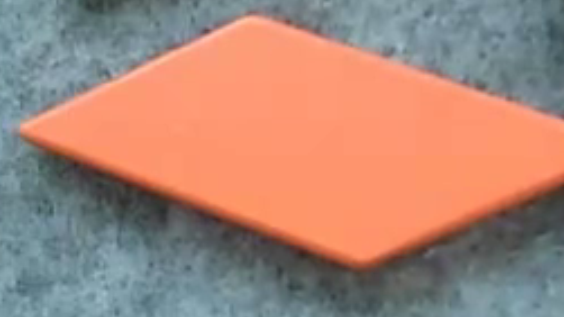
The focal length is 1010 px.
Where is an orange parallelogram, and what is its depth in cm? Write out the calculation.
Pixel: (286, 131)
Edge pixels: (286, 241), (353, 48)
Size in the image = sqrt((353 - 286)**2 + (241 - 48)**2) = 204 px
Real size ~ 2.5 cm
Depth = focal length * real size / size in the image = 1010 * 2.5 / 204 = 12.4 cm
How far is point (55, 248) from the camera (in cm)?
13.8
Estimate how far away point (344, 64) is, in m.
0.123
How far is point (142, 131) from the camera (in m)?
0.127
